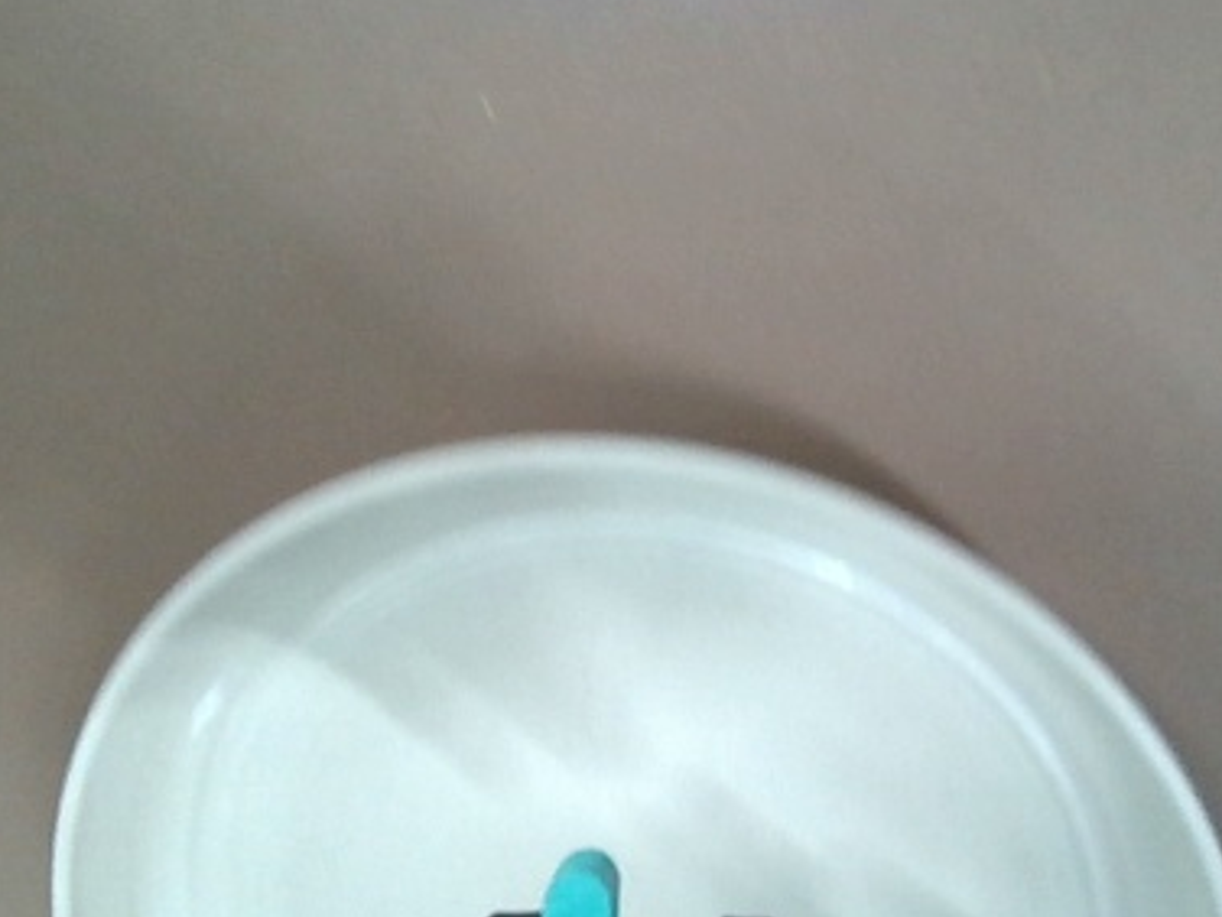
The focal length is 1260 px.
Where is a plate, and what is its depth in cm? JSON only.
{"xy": [485, 661], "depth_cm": 20.7}
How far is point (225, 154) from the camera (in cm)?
19.6
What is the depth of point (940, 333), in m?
0.19
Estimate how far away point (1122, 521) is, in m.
0.19
